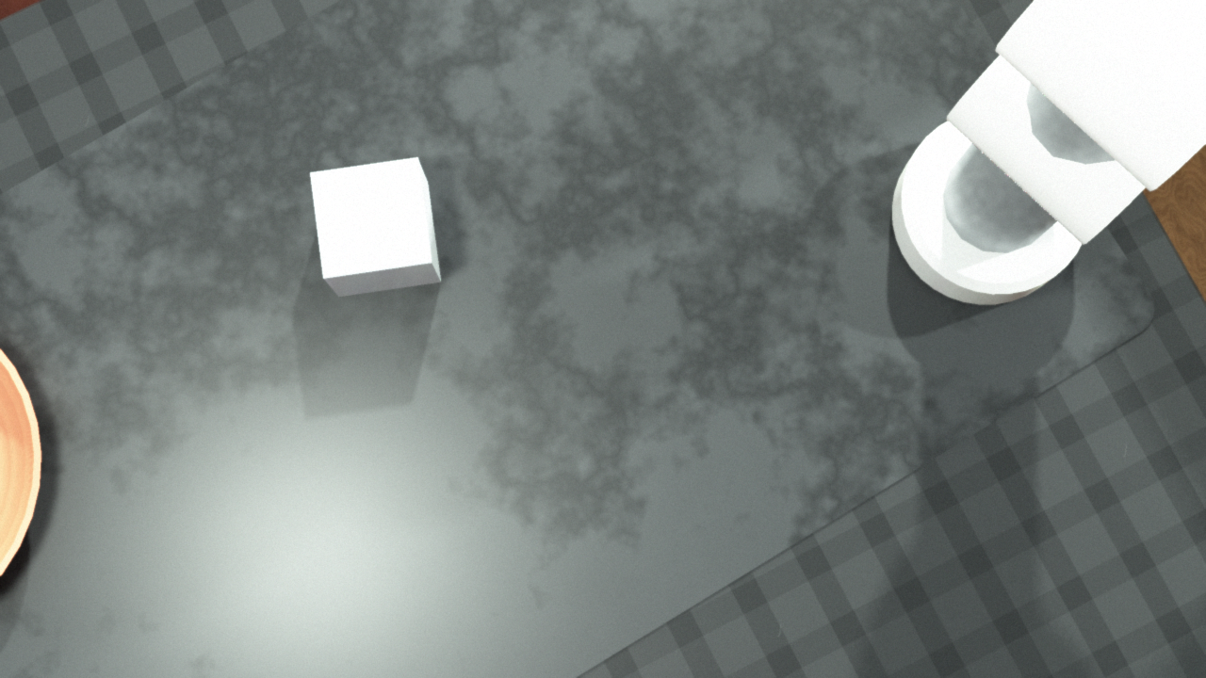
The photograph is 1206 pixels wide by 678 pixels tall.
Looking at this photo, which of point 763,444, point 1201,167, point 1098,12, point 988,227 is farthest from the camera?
point 1201,167

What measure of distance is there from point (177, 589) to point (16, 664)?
7.6 centimetres

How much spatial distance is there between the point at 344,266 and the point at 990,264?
0.904 ft

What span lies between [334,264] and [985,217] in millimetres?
270

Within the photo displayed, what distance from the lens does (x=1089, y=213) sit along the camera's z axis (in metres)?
0.635

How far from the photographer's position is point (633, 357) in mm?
808

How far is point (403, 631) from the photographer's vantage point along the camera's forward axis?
0.790 meters

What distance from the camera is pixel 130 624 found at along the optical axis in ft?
2.593

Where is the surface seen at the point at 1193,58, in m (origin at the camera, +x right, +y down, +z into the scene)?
(0.177, -0.084, 0.546)

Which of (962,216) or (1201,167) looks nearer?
(962,216)

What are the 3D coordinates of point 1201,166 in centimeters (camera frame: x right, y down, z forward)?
(38.0, -11.0, 115.4)

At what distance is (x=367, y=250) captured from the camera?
0.768 m

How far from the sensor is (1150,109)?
553mm

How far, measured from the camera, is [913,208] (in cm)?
78.2

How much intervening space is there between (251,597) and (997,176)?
36.4 cm

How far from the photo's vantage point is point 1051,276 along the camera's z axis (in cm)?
78.1

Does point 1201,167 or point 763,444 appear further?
point 1201,167

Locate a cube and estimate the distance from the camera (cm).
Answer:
(375, 227), 77.0 cm
